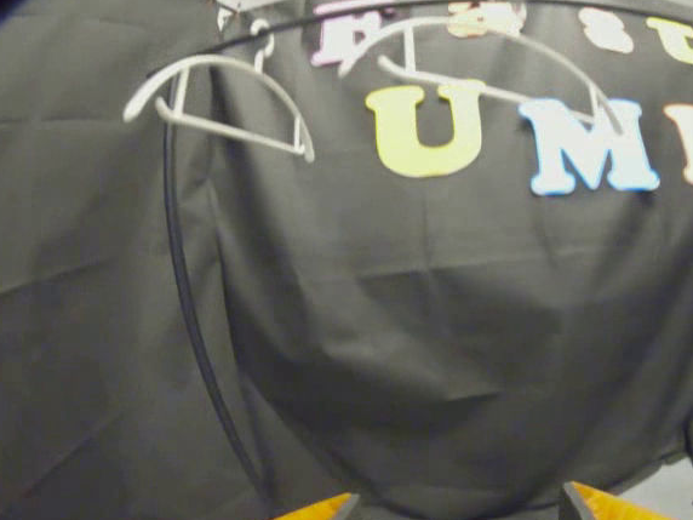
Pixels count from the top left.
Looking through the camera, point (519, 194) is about 0.877 meters away.
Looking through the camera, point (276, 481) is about 1.019 meters away.
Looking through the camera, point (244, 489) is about 0.947 meters away.
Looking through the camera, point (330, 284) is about 0.996 meters away.
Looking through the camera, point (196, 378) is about 0.989 meters away.
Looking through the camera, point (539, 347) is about 0.780 meters away.
